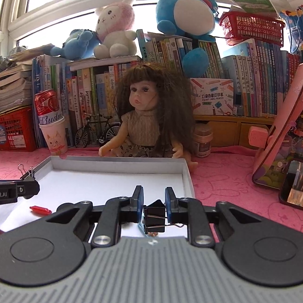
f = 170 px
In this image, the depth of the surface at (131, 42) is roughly 44.2 cm.
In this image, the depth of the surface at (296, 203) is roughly 21.0 cm.
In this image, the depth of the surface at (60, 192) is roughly 28.4 cm.
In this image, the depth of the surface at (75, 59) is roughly 45.9 cm.
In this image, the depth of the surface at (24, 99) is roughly 41.3 cm.
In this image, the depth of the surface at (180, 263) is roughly 4.5 cm.
